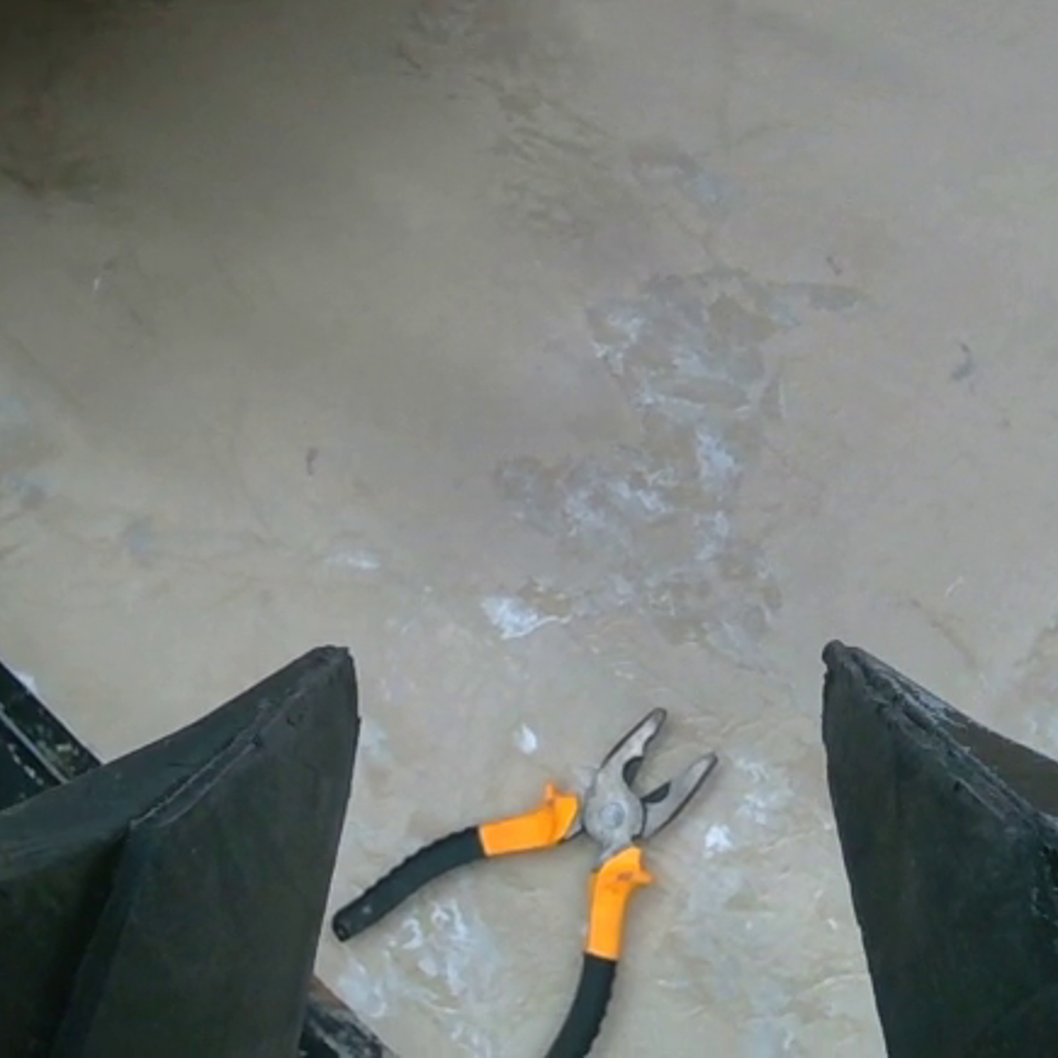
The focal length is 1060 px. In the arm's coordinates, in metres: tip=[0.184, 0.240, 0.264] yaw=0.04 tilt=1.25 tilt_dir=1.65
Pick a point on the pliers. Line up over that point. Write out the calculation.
Pliers: pixel (614, 813)
Spot straight below the gripper: (676, 859)
Offset right in the image ≈ -0.020 m
Offset up in the image ≈ 0.014 m
Image right, in the arm's axes = (cos(yaw), sin(yaw)) = (cos(0.04), sin(0.04)) = (0.999, 0.040)
Image up, in the arm's axes = (-sin(yaw), cos(yaw)) = (-0.040, 0.999)
Move = offset right · image right + offset up · image up = -0.020 · (0.999, 0.040) + 0.014 · (-0.040, 0.999) = (-0.021, 0.013) m
Goal = tip + move = (0.184, 0.240) + (-0.021, 0.013) = (0.163, 0.253) m
Distance to move = √((-0.021)² + 0.013²) = 0.025 m
Lined up before the move (within 0.02 m)? 0.025 ≥ 0.02, so no
